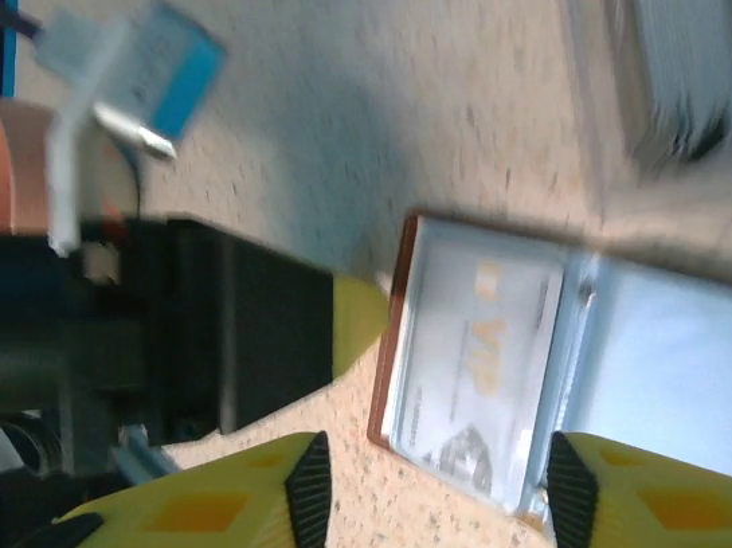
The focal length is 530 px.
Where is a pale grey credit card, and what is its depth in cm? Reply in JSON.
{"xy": [485, 292], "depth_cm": 18.5}
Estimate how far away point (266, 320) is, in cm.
15.6
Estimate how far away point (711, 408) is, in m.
0.146
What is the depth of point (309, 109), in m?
0.252
